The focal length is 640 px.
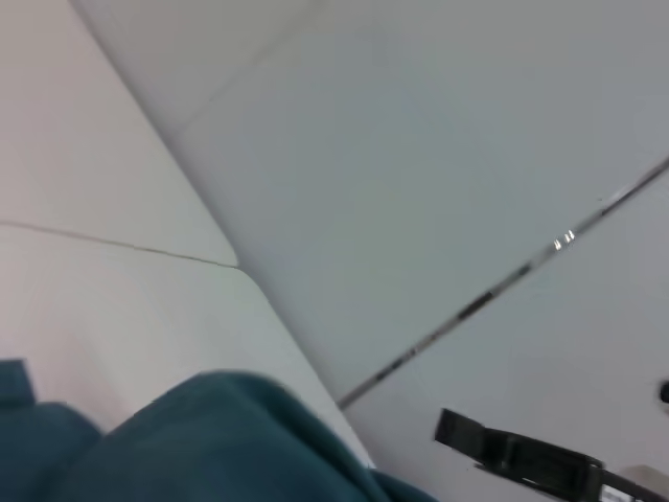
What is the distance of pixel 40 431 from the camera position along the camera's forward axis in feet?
0.99

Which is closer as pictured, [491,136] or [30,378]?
[30,378]

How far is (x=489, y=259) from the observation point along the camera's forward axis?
25.16 inches

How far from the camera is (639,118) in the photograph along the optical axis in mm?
600

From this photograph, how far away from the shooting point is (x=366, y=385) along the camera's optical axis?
681 millimetres

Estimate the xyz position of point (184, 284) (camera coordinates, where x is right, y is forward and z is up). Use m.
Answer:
(-0.128, 0.569, -0.026)

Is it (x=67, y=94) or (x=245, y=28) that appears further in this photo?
(x=245, y=28)

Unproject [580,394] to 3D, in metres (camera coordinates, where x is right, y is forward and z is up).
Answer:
(0.236, 0.600, -0.130)

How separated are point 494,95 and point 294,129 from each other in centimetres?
22.4

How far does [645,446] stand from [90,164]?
0.56 meters

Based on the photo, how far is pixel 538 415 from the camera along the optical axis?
61.3 cm

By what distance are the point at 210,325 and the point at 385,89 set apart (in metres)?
0.32

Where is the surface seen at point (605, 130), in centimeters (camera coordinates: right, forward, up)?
(26.3, 60.9, 11.9)

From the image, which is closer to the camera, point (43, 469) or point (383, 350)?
point (43, 469)

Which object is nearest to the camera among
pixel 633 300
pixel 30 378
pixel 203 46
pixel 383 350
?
pixel 30 378

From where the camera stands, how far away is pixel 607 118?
609 millimetres

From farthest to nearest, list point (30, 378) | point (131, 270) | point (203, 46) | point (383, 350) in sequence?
1. point (203, 46)
2. point (383, 350)
3. point (131, 270)
4. point (30, 378)

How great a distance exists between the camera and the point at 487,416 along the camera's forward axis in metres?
0.63

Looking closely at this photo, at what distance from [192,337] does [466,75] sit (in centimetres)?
38.6

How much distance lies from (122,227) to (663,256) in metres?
0.48

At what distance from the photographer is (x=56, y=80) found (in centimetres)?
64.4

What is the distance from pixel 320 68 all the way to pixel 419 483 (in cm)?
46.2

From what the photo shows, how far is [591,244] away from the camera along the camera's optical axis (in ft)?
1.98
